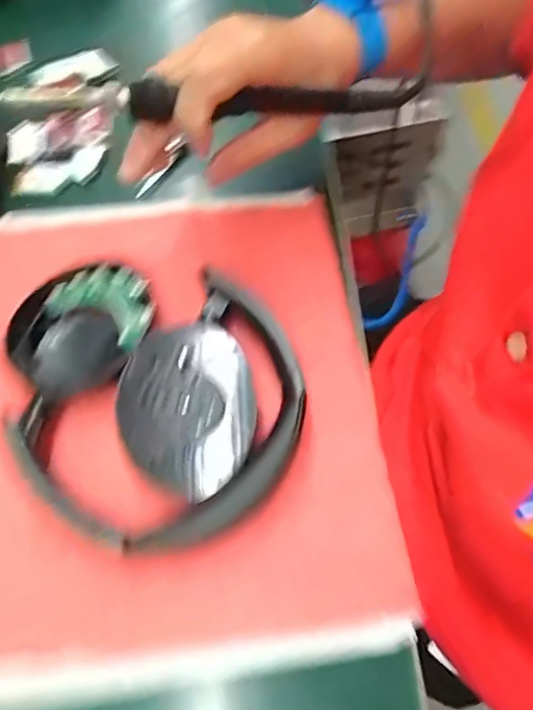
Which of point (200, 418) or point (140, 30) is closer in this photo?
point (200, 418)

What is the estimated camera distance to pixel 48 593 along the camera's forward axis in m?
0.262

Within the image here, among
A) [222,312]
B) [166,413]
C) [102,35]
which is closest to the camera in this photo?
[166,413]

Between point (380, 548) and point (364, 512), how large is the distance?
19mm

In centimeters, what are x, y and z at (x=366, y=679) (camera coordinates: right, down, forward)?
(5.1, 16.6, 28.2)

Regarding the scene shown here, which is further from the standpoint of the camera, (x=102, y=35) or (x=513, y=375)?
(x=102, y=35)

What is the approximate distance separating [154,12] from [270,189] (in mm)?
326

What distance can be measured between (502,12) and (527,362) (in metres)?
0.238

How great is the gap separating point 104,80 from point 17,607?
37.4cm

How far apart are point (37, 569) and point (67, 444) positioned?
2.41 inches

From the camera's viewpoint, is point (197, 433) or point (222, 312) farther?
point (222, 312)

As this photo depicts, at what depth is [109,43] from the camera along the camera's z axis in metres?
0.551

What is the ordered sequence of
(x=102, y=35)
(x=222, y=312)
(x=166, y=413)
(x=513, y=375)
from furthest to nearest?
(x=102, y=35) > (x=222, y=312) > (x=166, y=413) > (x=513, y=375)

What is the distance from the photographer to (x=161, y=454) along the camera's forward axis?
0.274 meters

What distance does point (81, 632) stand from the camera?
0.257 m

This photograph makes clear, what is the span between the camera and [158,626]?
26.1cm

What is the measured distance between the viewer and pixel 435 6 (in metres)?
0.339

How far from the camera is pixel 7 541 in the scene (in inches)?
10.61

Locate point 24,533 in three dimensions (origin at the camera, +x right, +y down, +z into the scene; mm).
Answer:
(-119, 88, 272)

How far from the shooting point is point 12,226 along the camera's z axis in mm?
368

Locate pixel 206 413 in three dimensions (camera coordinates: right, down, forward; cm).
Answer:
(-3.1, 3.0, 28.4)

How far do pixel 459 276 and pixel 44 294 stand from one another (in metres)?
0.237

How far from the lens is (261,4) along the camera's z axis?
67.4 cm
